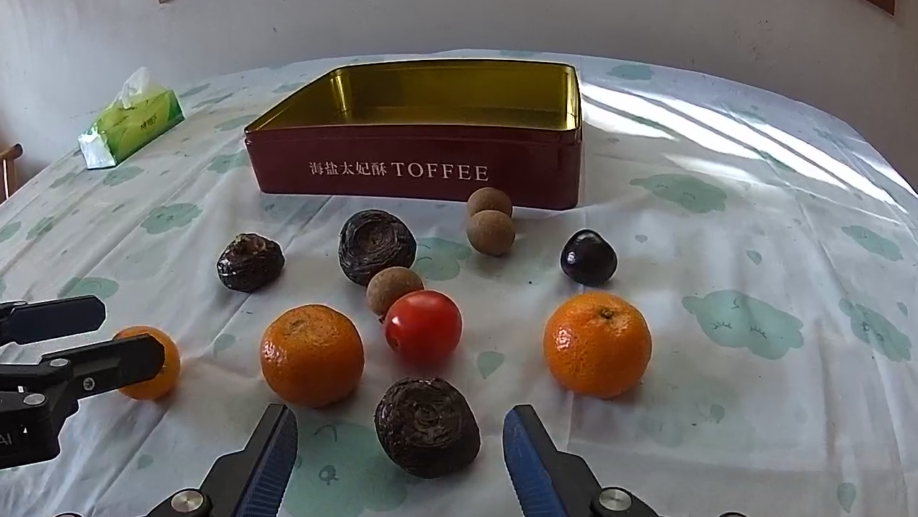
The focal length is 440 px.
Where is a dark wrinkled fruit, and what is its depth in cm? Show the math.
Position in the image: (427, 426)
Edges: (402, 379), (449, 473)
Span in the image = sqrt((449 - 402)^2 + (473 - 379)^2) = 105 px
True span: about 3.5 cm
Distance = focal length * true span / span in the image = 440 * 3.5 / 105 = 14.7 cm
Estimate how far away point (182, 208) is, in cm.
33.3
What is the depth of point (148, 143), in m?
0.501
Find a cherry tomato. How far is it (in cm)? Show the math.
Position in the image: (423, 321)
Edges: (397, 300), (450, 353)
Span in the image = sqrt((450 - 397)^2 + (353 - 300)^2) = 75 px
True span: about 2.9 cm
Distance = focal length * true span / span in the image = 440 * 2.9 / 75 = 17.0 cm
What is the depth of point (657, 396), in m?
0.152
